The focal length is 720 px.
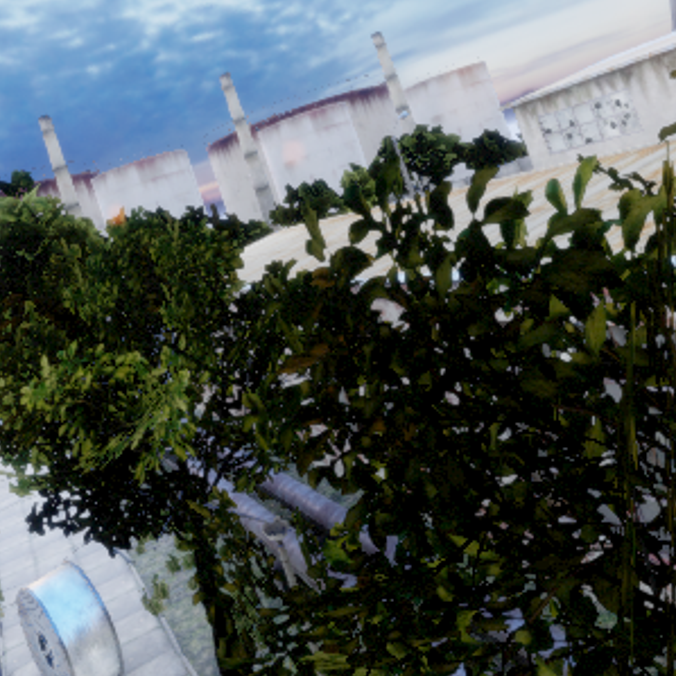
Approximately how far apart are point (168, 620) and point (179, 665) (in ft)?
5.62

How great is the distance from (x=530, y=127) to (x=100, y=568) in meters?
31.8

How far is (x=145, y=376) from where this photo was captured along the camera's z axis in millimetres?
9292

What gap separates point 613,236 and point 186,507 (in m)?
6.76

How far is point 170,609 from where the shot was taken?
50.5ft

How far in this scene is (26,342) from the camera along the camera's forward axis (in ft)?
32.7

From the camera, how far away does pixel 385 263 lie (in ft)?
49.8

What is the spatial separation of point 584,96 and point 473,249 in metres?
37.6

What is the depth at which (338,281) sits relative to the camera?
2.62 m

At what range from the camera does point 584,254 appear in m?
2.19

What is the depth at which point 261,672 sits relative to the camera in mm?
2125

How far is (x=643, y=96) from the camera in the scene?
33.8 metres

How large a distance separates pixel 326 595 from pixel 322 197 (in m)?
64.1

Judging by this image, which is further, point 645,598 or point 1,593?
point 1,593

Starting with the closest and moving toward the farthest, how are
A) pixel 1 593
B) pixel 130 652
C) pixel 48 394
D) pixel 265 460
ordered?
pixel 48 394
pixel 265 460
pixel 130 652
pixel 1 593

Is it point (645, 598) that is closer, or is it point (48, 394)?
point (645, 598)

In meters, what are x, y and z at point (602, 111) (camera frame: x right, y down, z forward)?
(14.56, -13.09, 42.81)

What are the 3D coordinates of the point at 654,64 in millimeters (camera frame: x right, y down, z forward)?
(13361, -12051, 32735)

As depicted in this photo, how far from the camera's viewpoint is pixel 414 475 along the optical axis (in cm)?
269

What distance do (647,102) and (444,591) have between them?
118ft

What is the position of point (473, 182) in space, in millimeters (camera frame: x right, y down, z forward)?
(397, -490, 2276)

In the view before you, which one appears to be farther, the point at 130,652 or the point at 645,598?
the point at 130,652

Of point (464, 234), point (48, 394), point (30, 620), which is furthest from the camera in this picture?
point (30, 620)
